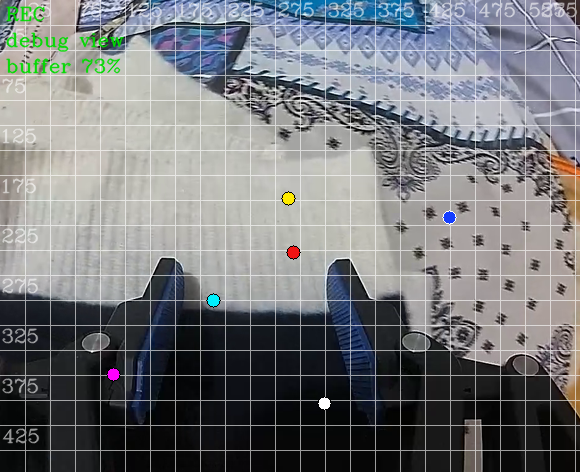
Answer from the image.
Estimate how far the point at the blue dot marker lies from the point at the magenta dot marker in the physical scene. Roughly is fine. ~18 centimeters
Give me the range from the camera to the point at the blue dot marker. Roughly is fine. ~20 centimeters
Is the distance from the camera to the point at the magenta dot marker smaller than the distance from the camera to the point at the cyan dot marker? yes
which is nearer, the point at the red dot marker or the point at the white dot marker the point at the white dot marker
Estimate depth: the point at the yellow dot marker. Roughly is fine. ~16 centimeters
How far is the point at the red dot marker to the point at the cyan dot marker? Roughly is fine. ~3 centimeters
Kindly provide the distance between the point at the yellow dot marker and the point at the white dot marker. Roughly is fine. ~8 centimeters
